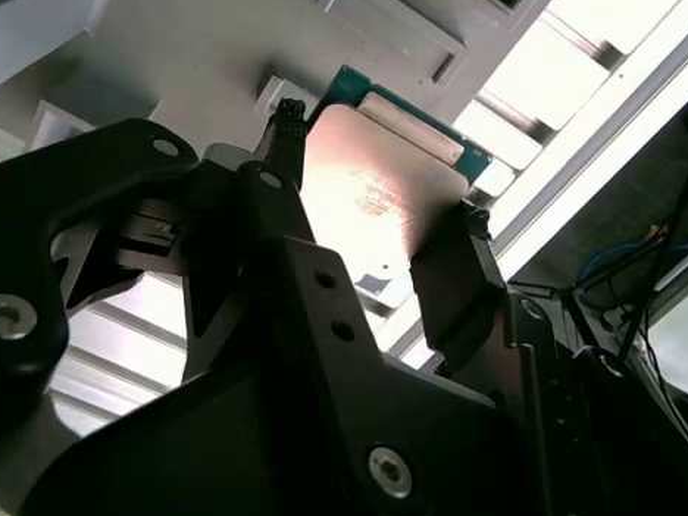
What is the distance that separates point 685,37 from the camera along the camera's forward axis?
23.0 cm

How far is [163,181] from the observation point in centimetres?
10.0

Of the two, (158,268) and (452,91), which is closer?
(158,268)

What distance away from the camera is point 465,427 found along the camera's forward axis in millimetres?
84

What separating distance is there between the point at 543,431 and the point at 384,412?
2.6cm

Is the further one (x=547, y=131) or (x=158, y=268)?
(x=547, y=131)

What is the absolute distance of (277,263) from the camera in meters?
0.086

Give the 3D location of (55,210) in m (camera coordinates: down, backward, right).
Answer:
(-0.007, -0.080, -0.040)

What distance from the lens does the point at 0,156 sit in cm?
25.8

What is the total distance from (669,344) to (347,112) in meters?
1.375

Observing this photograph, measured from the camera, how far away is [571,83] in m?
0.240

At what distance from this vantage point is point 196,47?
0.224 metres

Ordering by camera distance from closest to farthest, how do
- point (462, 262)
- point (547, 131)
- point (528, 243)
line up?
point (462, 262) < point (547, 131) < point (528, 243)

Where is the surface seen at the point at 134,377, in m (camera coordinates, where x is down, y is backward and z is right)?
(0.069, -0.341, -0.122)

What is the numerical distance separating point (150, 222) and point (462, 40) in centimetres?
16.3

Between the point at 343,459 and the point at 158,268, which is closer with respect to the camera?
the point at 343,459

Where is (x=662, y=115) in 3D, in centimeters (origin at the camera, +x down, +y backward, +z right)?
(-6.1, -24.9, 13.6)

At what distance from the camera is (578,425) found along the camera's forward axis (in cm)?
8.9

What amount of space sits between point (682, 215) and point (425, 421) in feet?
4.395

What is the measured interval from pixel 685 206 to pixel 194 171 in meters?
1.333

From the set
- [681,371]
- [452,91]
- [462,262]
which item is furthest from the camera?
[681,371]

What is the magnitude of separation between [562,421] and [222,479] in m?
0.051

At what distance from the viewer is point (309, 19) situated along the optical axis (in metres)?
0.217
